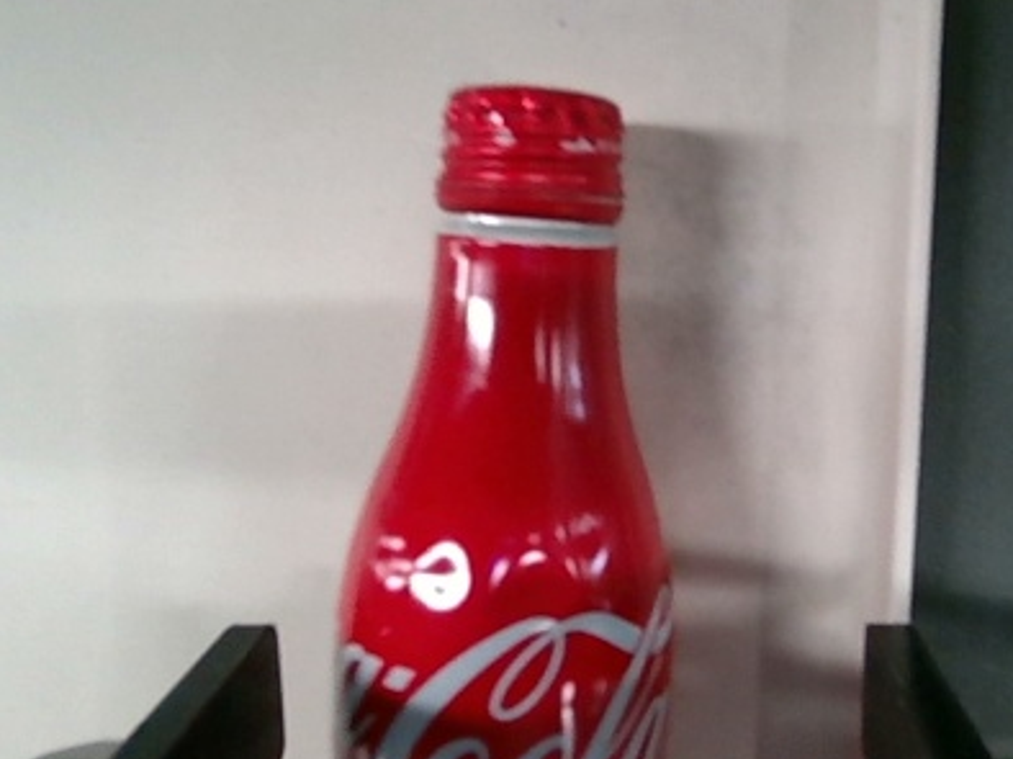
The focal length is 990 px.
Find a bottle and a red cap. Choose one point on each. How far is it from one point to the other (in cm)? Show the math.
Bottle: pixel (505, 621), depth ≈ 13.3 cm
Red cap: pixel (536, 153), depth ≈ 14.1 cm
Offset in the image plane ≈ 6.4 cm
Depth offset = 14.1 - 13.3 = 0.8 cm
Total distance = √(offset in the image plane² + depth offset²) = √(6.4² + 0.8²) = 6.4 cm
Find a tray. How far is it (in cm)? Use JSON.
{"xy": [124, 81], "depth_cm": 20.6}
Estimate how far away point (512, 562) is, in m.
0.135
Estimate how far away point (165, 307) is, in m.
0.205
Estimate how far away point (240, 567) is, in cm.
20.2
